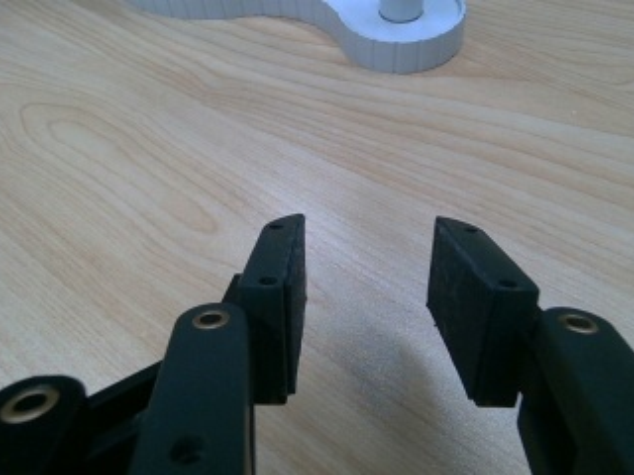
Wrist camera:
Under 14 in from the camera, the point at (34,161)? Answer yes or no.
Answer: yes
How far is it from the point at (430,285) over to the point at (462,46)? Give it in inches.
Answer: 5.7
Could you work out the distance between the point at (224,34) and the point at (34,161)? Give it in inches.
Answer: 4.3
Which sits in front relative to the camera, the point at (430,285) or the point at (623,274)?
Answer: point at (430,285)
how far the point at (218,234) from the point at (623,274)
Give it in inches.
Answer: 5.1
Camera distance of the point at (16,303)? Give it in inches.
Answer: 5.6
